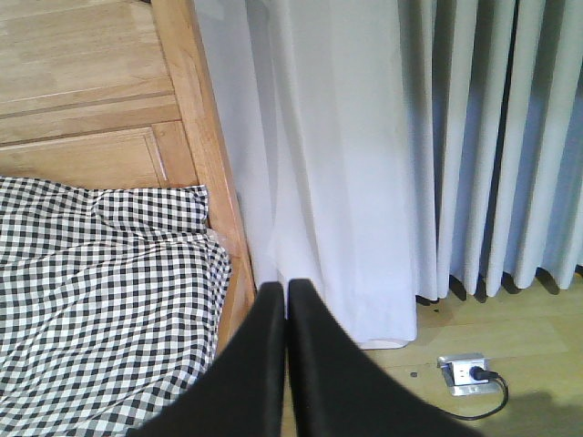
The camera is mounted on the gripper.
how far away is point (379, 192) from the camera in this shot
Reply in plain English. That's 42 inches.
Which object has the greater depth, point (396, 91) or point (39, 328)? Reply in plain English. That's point (396, 91).
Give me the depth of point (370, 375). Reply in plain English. About 3 inches from the camera.
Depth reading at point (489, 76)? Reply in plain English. About 41 inches.
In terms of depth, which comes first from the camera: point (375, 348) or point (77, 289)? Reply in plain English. It's point (77, 289).
